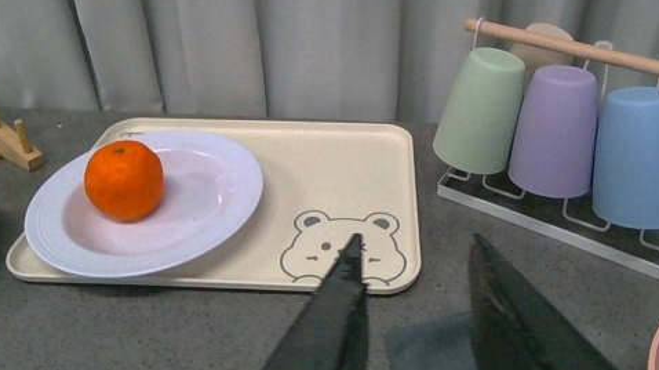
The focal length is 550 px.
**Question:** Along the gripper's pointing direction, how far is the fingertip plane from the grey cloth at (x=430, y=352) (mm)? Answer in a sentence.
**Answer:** Depth-wise, along the approach, the grey cloth at (x=430, y=352) lies in front of the fingers by 194 millimeters.

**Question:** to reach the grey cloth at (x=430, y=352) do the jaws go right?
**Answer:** Yes

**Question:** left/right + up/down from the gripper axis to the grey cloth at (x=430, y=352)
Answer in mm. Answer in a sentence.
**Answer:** To line the gripper up with the grey cloth at (x=430, y=352) in its own frame, it should move 45 millimeters to the right and 285 millimeters down.

